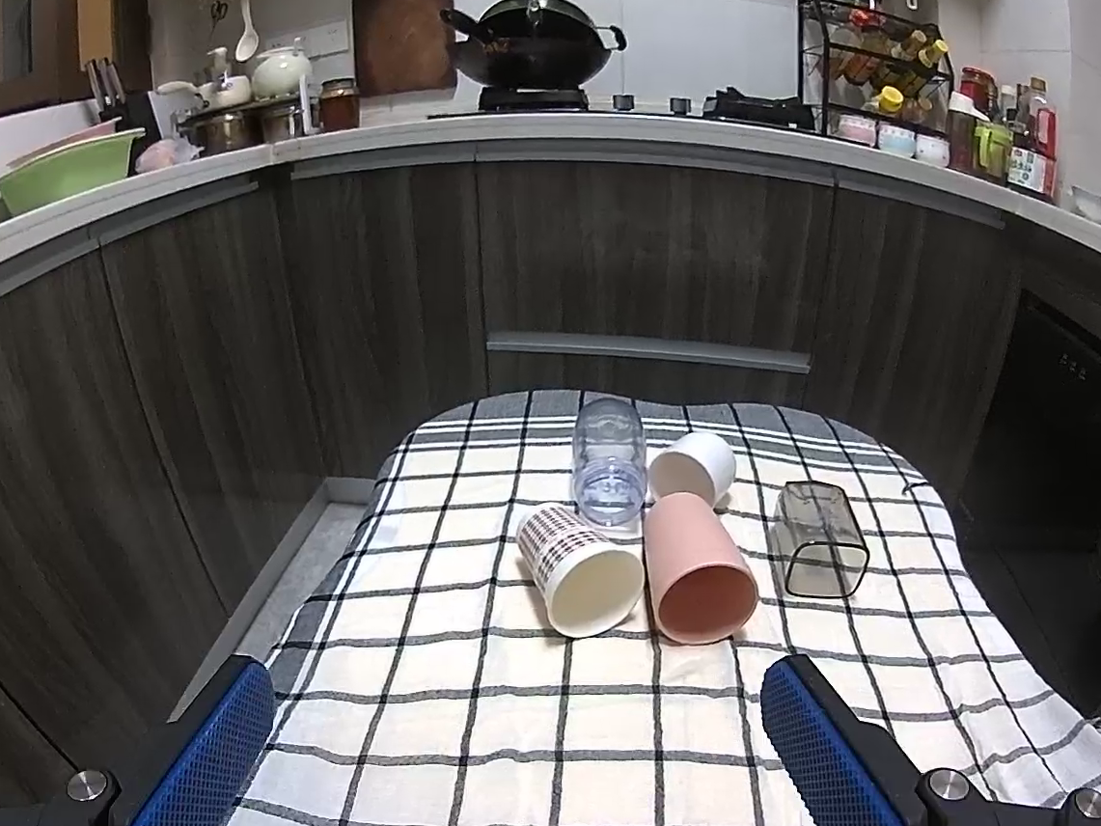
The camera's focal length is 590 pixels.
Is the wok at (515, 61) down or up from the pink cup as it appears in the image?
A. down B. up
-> B
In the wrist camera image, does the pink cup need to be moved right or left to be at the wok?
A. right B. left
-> B
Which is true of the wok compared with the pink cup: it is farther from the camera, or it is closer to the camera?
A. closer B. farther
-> B
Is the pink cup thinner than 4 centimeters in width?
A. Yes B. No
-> B
